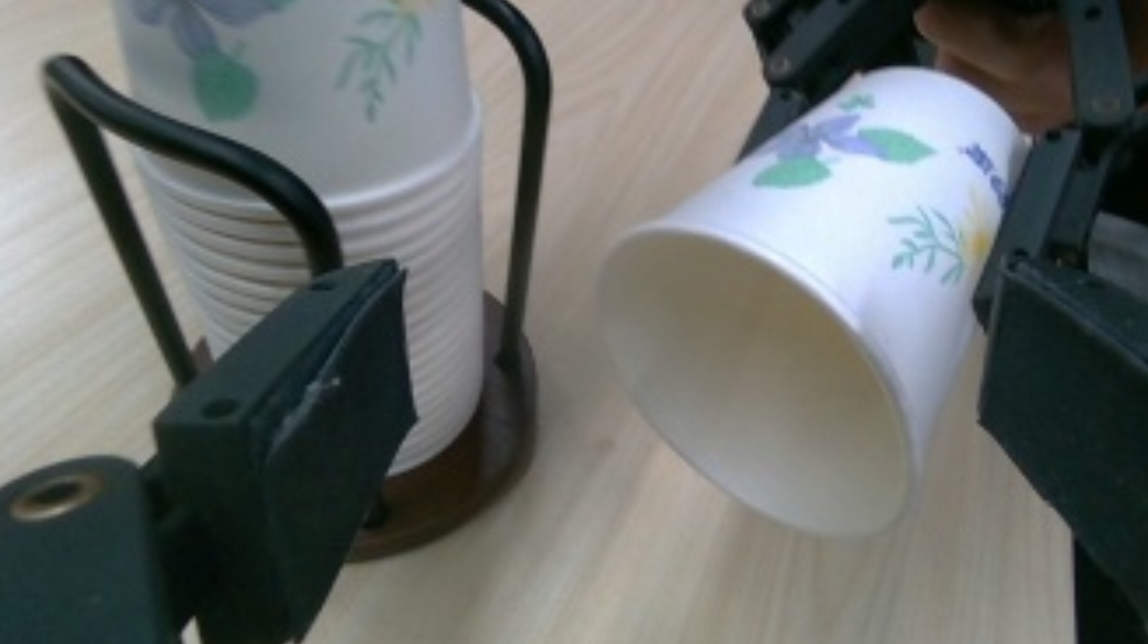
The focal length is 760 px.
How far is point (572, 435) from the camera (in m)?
0.246
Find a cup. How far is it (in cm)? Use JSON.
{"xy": [820, 351], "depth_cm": 13.2}
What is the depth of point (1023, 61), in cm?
19.6
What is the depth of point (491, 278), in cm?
29.2
